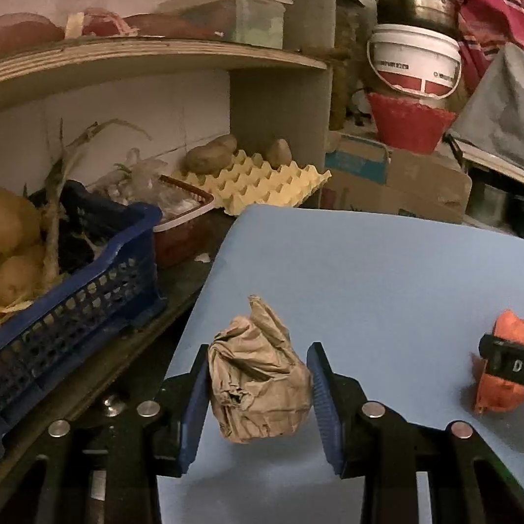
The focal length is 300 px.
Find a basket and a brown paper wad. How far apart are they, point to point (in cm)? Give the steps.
Basket: pixel (94, 292), depth ≈ 26.1 cm
Brown paper wad: pixel (260, 394), depth ≈ 9.7 cm
Gap in the image plane ≈ 16.1 cm
Depth gap = 26.1 - 9.7 = 16.4 cm
Distance = √(gap in the image plane² + depth gap²) = √(16.1² + 16.4²) = 23.0 cm
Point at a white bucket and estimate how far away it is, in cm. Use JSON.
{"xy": [419, 61], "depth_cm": 61.6}
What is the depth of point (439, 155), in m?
0.632
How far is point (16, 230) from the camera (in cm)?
22.6
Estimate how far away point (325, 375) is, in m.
0.094
